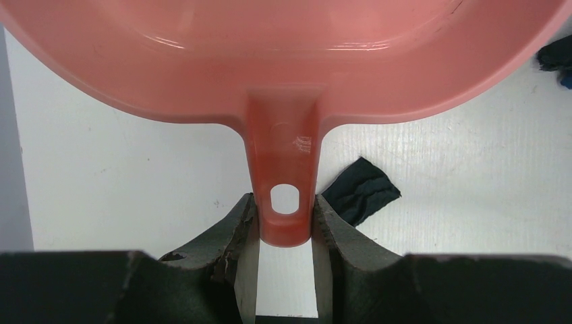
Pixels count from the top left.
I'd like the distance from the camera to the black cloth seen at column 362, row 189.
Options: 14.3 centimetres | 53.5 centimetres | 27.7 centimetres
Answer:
27.7 centimetres
